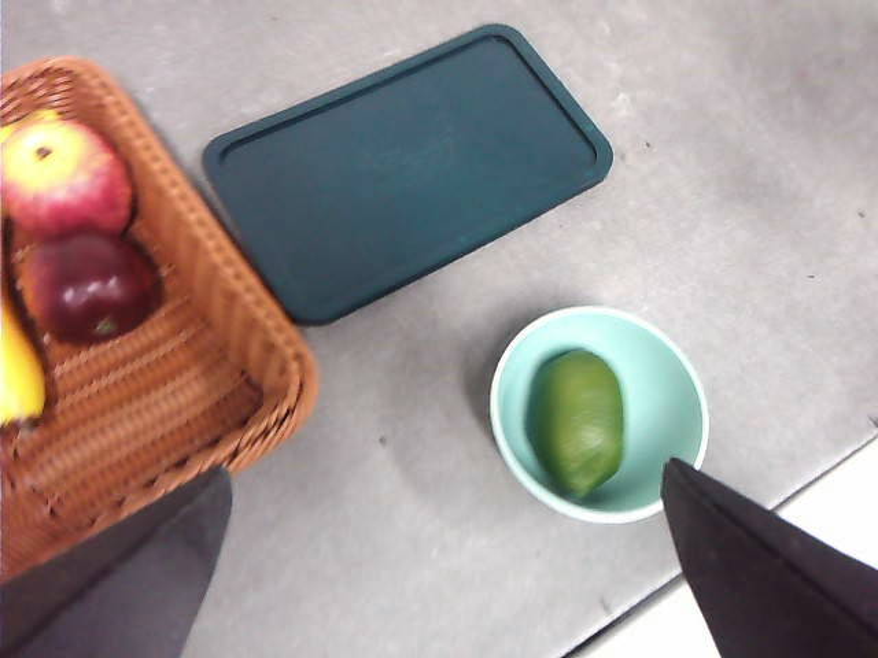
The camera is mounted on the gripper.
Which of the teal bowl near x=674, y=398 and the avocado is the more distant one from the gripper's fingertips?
the teal bowl
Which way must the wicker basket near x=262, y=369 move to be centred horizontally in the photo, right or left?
right
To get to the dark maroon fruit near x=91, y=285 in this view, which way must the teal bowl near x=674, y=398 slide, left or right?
left
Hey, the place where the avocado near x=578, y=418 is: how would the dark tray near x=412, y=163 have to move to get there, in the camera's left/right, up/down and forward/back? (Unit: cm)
9.8 centimeters to the right, 16.9 centimeters down, 10.4 centimeters back
